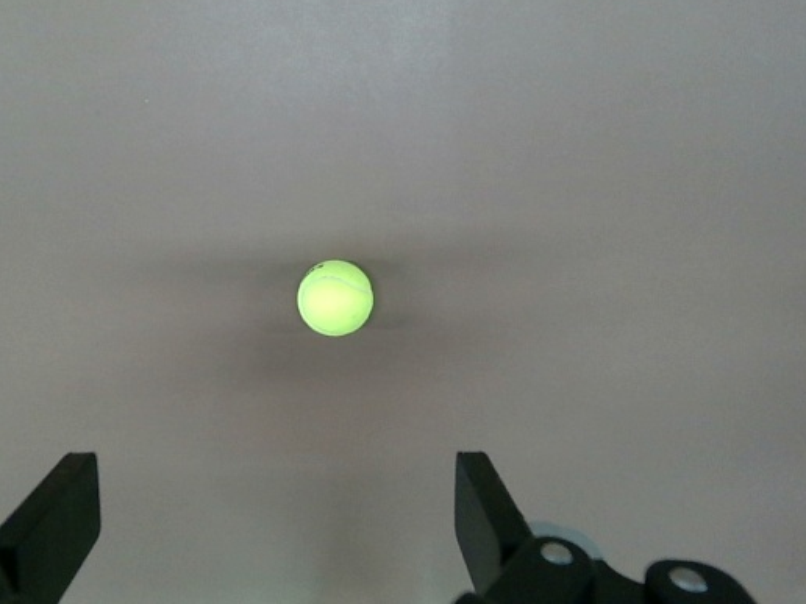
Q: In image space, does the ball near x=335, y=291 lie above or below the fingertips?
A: above
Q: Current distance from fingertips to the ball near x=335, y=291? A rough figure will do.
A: 34 centimetres
